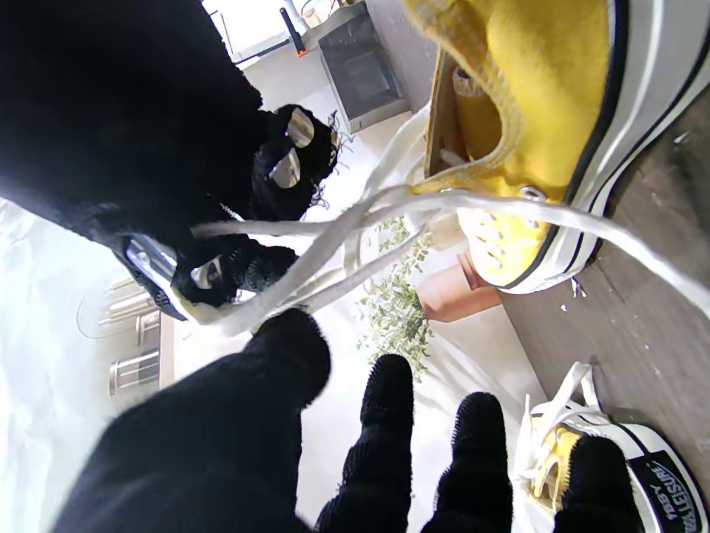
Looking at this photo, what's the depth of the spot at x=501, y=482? 10.7 centimeters
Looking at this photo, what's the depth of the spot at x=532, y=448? 26.3 centimeters
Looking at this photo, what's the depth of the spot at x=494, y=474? 10.8 centimeters
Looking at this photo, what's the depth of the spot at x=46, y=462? 66.8 centimeters
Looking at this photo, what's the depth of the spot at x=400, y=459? 10.6 centimeters
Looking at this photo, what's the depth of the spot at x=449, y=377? 53.8 centimeters
